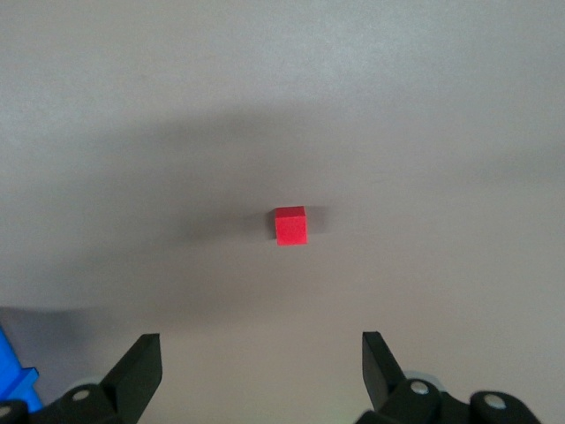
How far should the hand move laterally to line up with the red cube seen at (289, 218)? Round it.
2 centimetres right
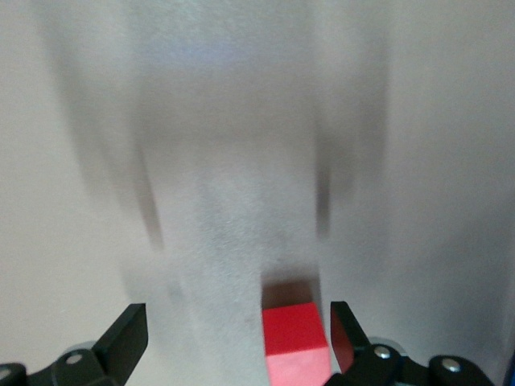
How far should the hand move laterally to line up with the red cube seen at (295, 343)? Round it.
3 centimetres right
